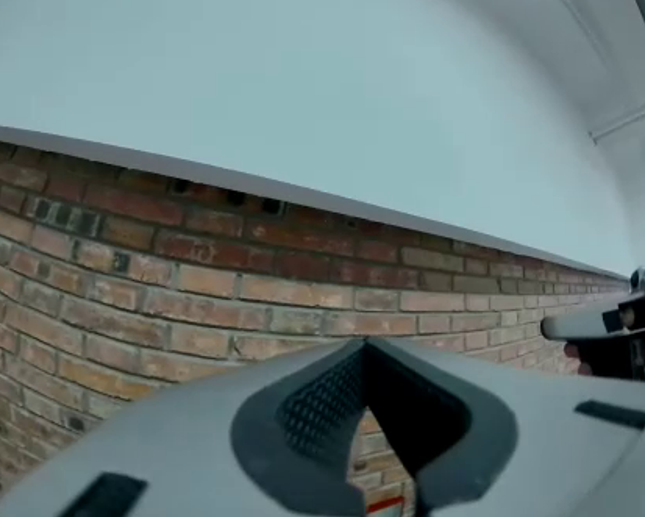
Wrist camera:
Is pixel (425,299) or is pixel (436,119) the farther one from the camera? pixel (425,299)
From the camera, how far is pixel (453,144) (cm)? 46.5 centimetres
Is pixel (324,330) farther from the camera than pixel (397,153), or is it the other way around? pixel (324,330)
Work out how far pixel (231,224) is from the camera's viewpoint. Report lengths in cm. 46.0 centimetres
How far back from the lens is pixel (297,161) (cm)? 35.3 centimetres
